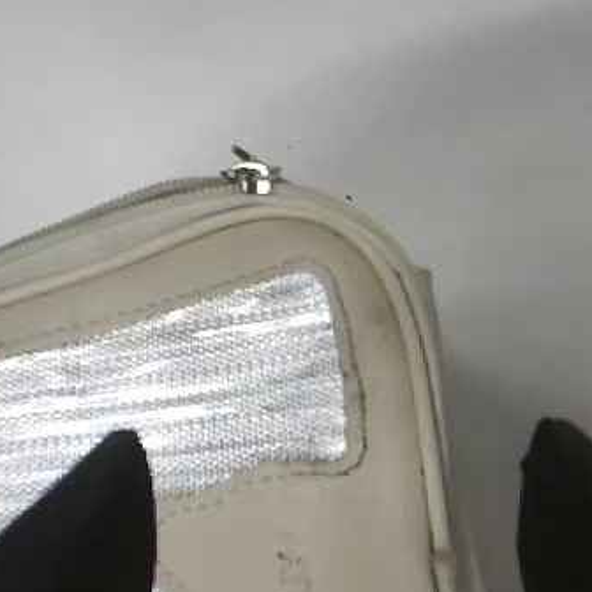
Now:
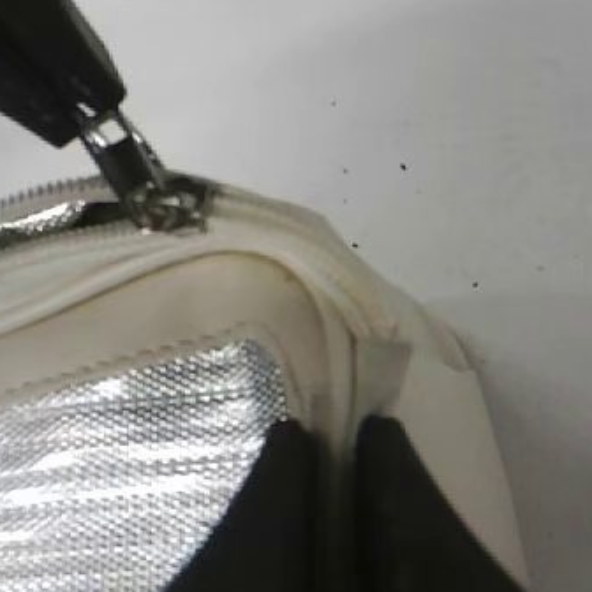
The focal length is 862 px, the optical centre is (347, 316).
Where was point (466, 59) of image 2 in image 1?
[400, 102]
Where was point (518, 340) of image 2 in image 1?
[452, 327]
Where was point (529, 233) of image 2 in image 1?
[457, 240]
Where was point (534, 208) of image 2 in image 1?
[460, 220]
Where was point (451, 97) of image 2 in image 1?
[390, 133]
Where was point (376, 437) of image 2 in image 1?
on the gripper
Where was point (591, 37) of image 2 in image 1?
[499, 86]
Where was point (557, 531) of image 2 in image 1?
[489, 479]
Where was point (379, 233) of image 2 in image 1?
hidden
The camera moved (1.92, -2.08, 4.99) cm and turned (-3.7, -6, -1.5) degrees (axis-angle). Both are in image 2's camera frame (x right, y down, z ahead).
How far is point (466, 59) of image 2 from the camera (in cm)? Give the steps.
In image 1: (400, 102)
Lens distortion: small
With the camera's turn undone = (400, 102) rotated by (3.7, 6, 1.5) degrees = (500, 41)
Parallax in x = 500 − 466 = 34 px
Pixels from centre = 500 − 347 = 153 px
Depth = (focal length × move right − pixels from centre × move ahead) / parallax = (862 × 1.92 − 153 × 4.99) / 34 = (1655.04 − 763.47) / 34 = 891.57 / 34 = 26.2 cm
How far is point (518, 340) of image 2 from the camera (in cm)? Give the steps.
In image 1: (452, 327)
Lens distortion: small
With the camera's turn undone = (452, 327) rotated by (3.7, 6, 1.5) degrees = (546, 275)
Parallax in y = 275 − 340 = -65 px
Pixels from centre = 275 − 316 = -41 px
Depth = (focal length × move down − pixels from centre × move ahead) / parallax = (862 × (-2.08) − (-41) × 4.99) / (-65) = (-1792.96 − (-204.59)) / (-65) = -1588.37 / (-65) = 24.4 cm
